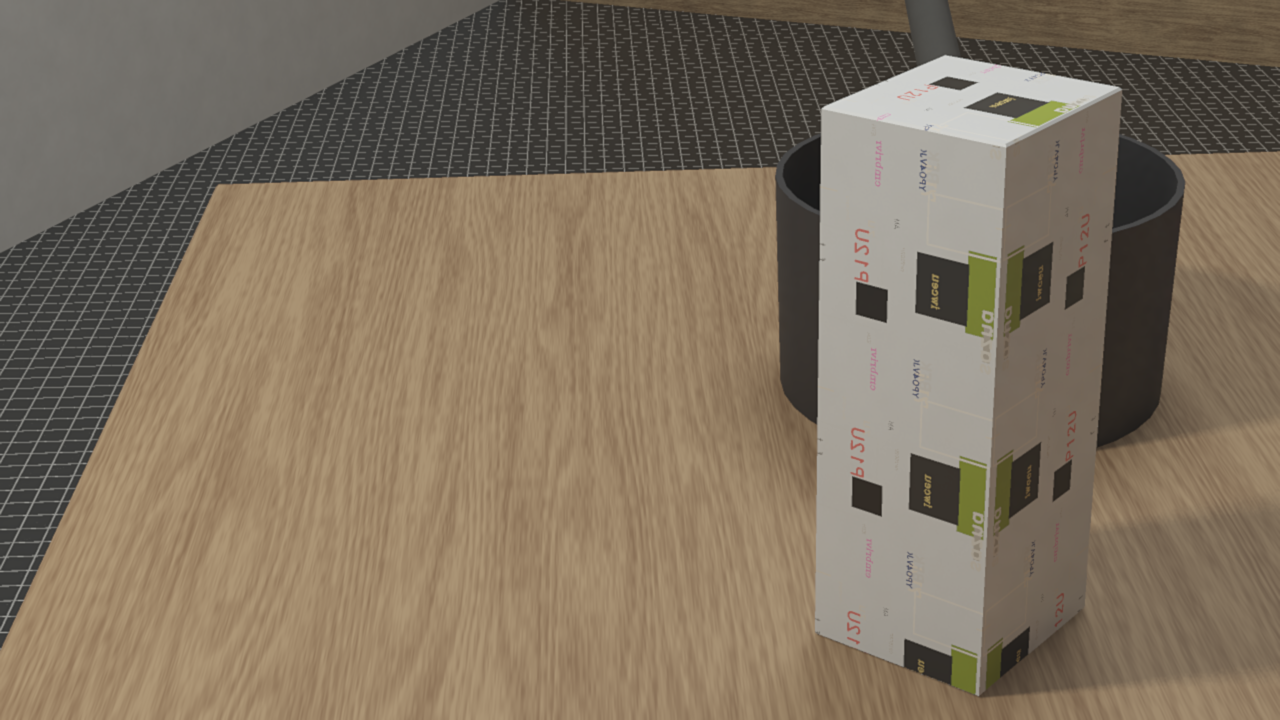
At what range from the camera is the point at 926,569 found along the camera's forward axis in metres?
0.69

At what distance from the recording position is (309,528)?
2.670 ft

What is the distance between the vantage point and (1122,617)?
740mm

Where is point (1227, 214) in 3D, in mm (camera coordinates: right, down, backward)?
(308, -76, -1108)

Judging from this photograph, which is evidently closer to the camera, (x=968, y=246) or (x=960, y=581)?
(x=968, y=246)

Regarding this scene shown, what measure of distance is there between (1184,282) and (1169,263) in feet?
0.56

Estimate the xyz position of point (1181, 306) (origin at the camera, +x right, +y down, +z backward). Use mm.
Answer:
(255, -25, -996)

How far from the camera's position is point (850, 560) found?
712 mm

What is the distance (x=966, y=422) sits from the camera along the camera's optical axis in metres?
0.66

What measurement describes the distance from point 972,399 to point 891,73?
3.73m

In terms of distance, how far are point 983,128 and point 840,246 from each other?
64 millimetres

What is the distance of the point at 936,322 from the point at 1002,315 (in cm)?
2.3

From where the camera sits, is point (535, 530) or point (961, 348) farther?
point (535, 530)

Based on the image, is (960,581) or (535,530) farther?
(535,530)

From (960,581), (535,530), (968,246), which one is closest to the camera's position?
(968,246)

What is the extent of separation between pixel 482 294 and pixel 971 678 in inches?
15.99

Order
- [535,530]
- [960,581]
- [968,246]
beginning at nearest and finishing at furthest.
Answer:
[968,246] < [960,581] < [535,530]

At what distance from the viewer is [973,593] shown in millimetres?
683

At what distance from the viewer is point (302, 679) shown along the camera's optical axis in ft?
2.35

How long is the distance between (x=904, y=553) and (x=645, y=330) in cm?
31.0

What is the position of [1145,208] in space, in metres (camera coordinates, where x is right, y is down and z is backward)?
(0.220, -0.066, -0.920)

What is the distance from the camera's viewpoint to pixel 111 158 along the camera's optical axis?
3.71 m

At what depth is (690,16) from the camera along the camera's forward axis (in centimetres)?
476.0
